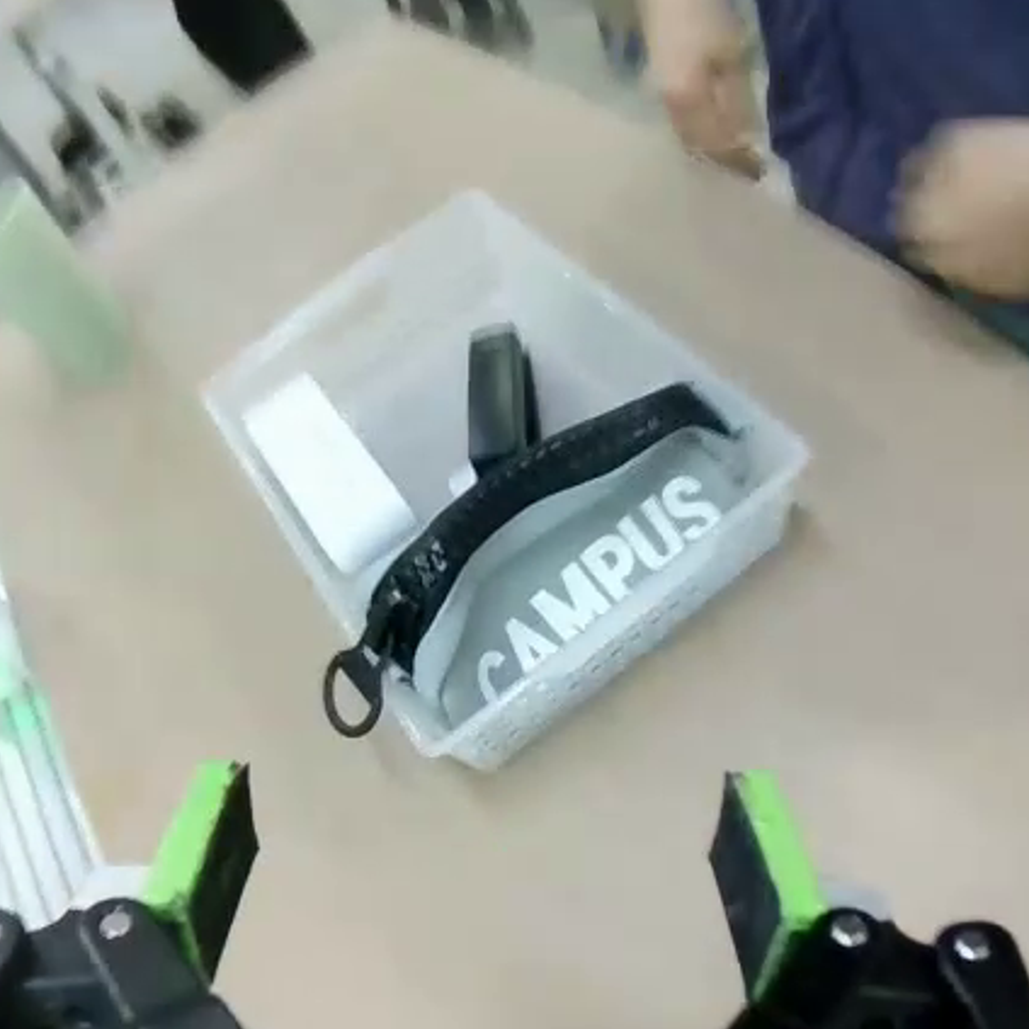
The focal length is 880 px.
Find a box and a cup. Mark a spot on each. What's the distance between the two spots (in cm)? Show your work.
Box: pixel (331, 467), depth: about 46.5 cm
Cup: pixel (49, 285), depth: about 65.4 cm
Gap in the image plane: about 29.8 cm
Depth gap = 65.4 - 46.5 = 18.9 cm
Distance = sqrt(gap in the image plane^2 + depth gap^2) = sqrt(29.8^2 + 18.9^2) = 35.3 cm
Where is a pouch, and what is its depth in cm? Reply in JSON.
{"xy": [612, 573], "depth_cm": 40.5}
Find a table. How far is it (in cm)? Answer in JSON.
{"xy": [1013, 719], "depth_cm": 31.4}
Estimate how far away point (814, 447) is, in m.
0.429
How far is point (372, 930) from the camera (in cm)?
41.6
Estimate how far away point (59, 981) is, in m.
0.086
